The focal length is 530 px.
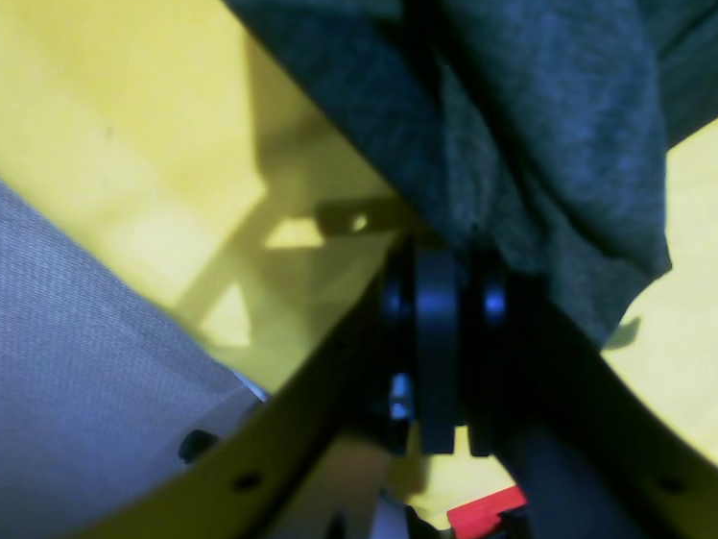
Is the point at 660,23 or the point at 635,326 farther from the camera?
the point at 635,326

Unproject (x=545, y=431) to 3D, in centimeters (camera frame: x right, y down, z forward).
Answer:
(2.7, 2.3, 7.2)

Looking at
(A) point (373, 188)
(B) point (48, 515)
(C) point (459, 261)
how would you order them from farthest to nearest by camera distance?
(B) point (48, 515)
(A) point (373, 188)
(C) point (459, 261)

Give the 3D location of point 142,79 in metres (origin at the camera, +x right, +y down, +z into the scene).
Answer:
(-0.045, -0.040, 0.123)

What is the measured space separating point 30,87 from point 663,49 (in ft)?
0.44

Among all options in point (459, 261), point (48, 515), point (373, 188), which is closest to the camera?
point (459, 261)

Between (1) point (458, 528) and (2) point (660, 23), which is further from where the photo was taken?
(1) point (458, 528)

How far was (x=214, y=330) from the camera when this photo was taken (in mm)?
159

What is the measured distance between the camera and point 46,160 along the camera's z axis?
131 millimetres

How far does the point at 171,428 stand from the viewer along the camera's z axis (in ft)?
0.59

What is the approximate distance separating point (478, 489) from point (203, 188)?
0.16 meters

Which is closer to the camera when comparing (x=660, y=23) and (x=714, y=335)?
(x=660, y=23)

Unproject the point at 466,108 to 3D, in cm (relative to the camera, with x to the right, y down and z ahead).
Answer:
(2.2, -3.2, 10.4)

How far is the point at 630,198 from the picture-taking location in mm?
108

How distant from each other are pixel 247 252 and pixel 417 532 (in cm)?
15.3

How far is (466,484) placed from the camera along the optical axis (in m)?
0.21

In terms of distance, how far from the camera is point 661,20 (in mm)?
105

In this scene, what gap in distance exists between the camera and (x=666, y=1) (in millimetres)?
104

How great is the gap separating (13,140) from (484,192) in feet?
0.34

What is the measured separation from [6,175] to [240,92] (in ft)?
0.18

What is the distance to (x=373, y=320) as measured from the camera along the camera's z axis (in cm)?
9.0

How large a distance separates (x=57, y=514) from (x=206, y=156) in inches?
5.83

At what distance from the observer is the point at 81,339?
0.16 metres
